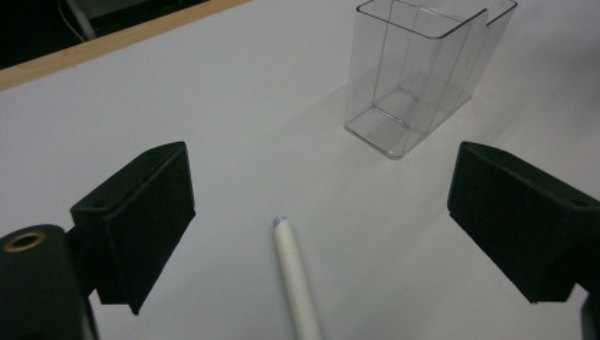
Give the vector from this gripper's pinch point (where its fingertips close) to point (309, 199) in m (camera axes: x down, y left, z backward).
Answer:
(0.019, 0.003, -0.118)

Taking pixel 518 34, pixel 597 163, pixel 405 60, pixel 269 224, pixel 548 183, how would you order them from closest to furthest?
1. pixel 548 183
2. pixel 405 60
3. pixel 269 224
4. pixel 597 163
5. pixel 518 34

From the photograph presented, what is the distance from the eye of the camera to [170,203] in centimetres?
8.2

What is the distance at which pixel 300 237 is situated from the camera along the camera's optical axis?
0.686 feet

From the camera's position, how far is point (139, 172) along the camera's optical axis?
2.97 inches

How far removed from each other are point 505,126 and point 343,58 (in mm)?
182

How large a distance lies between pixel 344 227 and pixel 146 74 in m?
0.288

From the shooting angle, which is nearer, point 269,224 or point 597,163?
point 269,224

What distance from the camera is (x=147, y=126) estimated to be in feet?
0.951

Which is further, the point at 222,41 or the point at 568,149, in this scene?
the point at 222,41

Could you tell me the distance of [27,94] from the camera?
1.084ft

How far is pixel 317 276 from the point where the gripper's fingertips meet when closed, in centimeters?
10.2

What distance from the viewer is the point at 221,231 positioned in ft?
0.703

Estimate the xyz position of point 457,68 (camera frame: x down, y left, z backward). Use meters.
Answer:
(-0.073, -0.114, -0.221)

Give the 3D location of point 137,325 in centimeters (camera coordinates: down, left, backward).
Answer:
(8.9, 9.3, -17.6)

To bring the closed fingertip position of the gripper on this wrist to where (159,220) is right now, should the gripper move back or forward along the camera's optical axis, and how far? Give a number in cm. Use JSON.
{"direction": "back", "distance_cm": 3.5}

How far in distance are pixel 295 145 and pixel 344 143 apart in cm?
4.3

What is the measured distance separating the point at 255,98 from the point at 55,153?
186 millimetres

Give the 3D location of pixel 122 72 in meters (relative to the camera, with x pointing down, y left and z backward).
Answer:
(-0.112, 0.205, -0.352)

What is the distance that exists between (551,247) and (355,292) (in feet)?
0.439

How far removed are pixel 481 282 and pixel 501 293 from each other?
0.011 meters

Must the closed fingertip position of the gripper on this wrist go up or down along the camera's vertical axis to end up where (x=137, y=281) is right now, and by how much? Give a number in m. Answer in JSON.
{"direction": "down", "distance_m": 0.023}

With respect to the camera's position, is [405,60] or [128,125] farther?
[128,125]

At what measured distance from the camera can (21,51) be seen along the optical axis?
1.423 meters

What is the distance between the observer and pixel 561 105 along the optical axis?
0.947ft

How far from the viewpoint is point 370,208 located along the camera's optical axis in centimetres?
22.2

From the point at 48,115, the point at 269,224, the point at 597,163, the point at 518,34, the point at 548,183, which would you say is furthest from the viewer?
the point at 518,34
